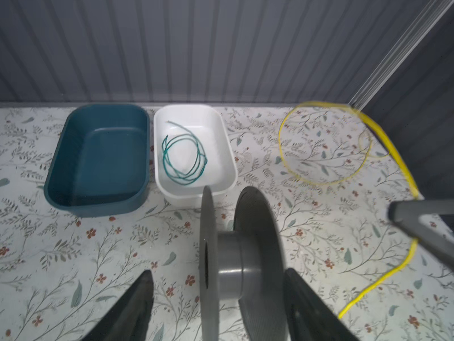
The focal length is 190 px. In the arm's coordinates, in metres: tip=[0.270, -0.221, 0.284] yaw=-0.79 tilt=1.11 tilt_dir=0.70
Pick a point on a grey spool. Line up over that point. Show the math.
Grey spool: pixel (241, 258)
Where the gripper would land: (191, 311)
Offset right in the image: about 0.048 m
Offset up in the image: about 0.040 m
Image right, in the arm's axes = (cos(yaw), sin(yaw)) = (cos(-0.79), sin(-0.79)) = (0.704, -0.710)
Image up, in the arm's axes = (-sin(yaw), cos(yaw)) = (0.710, 0.704)
Move = offset right * image right + offset up * image up = 0.048 * (0.704, -0.710) + 0.040 * (0.710, 0.704) = (0.062, -0.006) m
Goal = tip + move = (0.270, -0.221) + (0.062, -0.006) = (0.332, -0.227) m
Length of the move = sqrt(0.062^2 + (-0.006)^2) = 0.062 m
Lined up before the move (within 0.02 m)? 0.062 >= 0.02, so no
